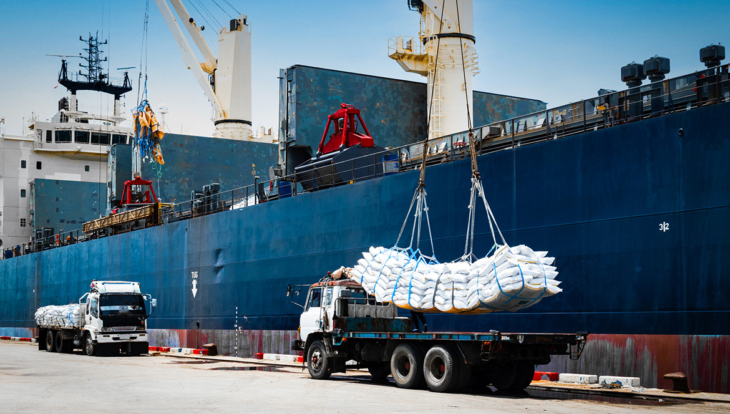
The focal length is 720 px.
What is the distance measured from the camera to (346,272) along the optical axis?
18625mm

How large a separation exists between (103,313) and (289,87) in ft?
39.0

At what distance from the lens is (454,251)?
2038 cm

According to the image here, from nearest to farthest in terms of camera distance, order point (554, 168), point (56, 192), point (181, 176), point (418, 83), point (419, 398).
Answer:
point (419, 398) < point (554, 168) < point (418, 83) < point (181, 176) < point (56, 192)

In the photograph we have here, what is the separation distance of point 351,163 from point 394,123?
24.0 ft

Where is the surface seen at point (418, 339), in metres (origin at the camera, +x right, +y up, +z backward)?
(1.14, -2.84, -15.33)

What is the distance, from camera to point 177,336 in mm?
33406

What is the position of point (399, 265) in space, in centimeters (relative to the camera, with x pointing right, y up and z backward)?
(79, -138, -1672)

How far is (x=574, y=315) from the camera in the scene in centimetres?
1694

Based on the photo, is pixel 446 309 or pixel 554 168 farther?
pixel 554 168

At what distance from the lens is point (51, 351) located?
32281 millimetres

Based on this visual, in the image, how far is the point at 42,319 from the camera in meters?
33.2

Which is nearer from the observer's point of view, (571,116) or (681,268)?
(681,268)

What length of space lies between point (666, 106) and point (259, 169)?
32.3 meters

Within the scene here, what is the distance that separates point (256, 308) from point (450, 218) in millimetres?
10510

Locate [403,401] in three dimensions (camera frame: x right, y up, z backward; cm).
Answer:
(71, -362, -1329)

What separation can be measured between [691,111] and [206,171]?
32.4 metres

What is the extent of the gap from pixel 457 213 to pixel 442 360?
6.42m

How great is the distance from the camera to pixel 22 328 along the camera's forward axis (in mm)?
49938

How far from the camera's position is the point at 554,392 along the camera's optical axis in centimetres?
1513

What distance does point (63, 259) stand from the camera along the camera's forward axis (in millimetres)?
46125

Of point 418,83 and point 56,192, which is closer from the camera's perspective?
point 418,83

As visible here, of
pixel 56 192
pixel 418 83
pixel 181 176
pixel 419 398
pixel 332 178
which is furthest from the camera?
pixel 56 192
